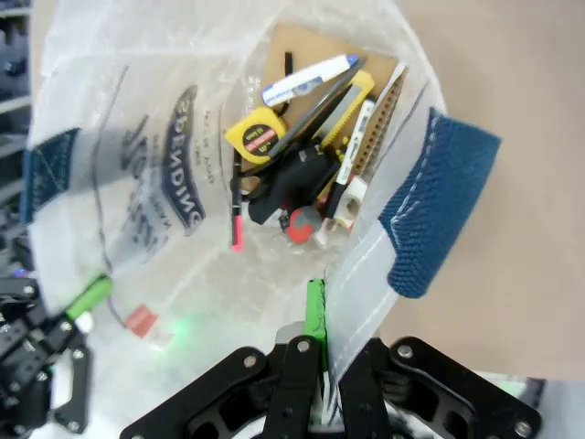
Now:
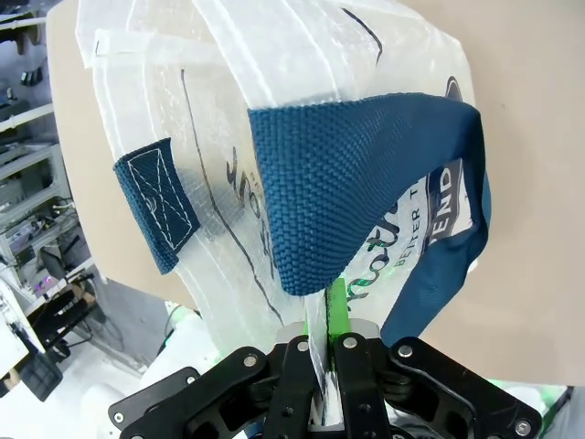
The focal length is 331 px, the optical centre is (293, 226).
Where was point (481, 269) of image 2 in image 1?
hidden
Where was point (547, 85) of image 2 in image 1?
[476, 63]
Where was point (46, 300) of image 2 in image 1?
hidden
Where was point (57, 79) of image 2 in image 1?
[35, 62]
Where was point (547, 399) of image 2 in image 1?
hidden
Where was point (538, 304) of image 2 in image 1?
[480, 285]
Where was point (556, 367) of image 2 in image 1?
[506, 357]
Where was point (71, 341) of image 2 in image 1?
hidden
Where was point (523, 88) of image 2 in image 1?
[451, 65]
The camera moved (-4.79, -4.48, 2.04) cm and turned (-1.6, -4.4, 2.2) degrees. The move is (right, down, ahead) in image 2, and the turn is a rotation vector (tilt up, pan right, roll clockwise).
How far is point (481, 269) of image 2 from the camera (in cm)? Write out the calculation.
In image 1: hidden, so can't triangulate
Depth by eye ~ 35.4 cm
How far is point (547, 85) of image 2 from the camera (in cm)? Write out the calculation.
In image 1: (476, 63)
Lens distortion: too large to triangulate
Depth by eye ~ 23.7 cm
